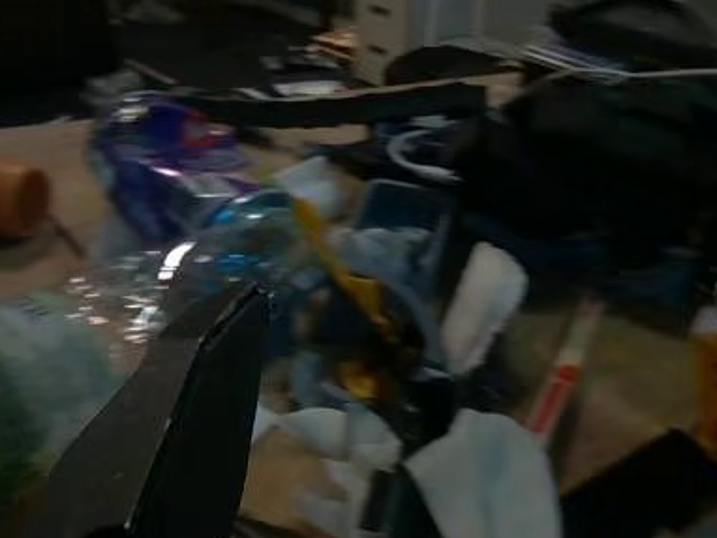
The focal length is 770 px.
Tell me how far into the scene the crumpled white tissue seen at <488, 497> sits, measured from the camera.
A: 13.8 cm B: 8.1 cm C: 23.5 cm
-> C
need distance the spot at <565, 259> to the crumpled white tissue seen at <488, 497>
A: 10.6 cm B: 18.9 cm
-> B
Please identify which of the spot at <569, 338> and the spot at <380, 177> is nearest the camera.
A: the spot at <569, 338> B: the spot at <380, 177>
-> A
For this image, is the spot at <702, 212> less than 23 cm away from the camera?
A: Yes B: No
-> B
